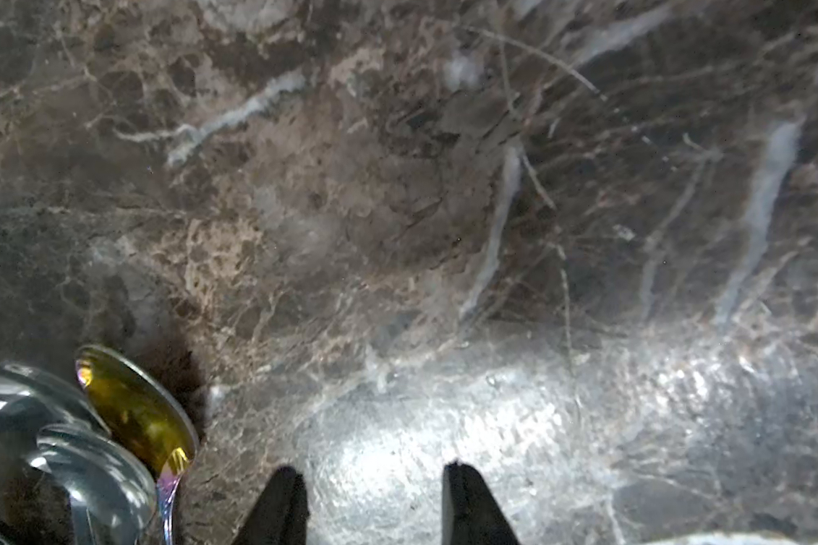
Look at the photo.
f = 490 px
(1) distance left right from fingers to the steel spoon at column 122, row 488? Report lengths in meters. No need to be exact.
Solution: Should be 0.08 m to the left.
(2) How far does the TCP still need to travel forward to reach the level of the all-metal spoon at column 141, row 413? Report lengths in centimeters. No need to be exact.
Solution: Around 5 cm forward.
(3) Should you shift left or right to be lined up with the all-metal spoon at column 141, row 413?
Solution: Looks like left.
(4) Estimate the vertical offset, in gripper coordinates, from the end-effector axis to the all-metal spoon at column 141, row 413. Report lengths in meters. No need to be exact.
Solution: It's 0.03 m down in the gripper's frame.
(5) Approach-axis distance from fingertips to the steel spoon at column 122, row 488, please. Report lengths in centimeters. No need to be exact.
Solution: 4 cm forward.
